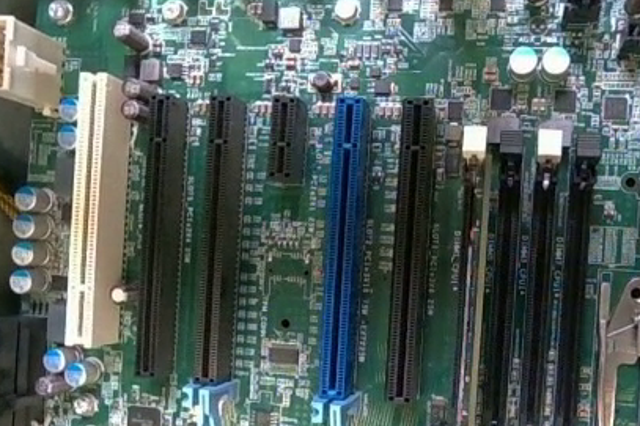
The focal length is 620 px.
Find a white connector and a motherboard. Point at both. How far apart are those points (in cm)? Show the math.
White connector: pixel (33, 57), depth: about 19.3 cm
Motherboard: pixel (590, 217), depth: about 18.0 cm
Difference across the image: about 17.9 cm
Depth difference = 19.3 - 18.0 = 1.3 cm
Straight-line distance = sqrt(difference across the image^2 + depth difference^2) = sqrt(17.9^2 + 1.3^2) = 17.9 cm
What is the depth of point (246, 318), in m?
0.200
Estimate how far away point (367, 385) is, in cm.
19.3
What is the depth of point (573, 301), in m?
0.180
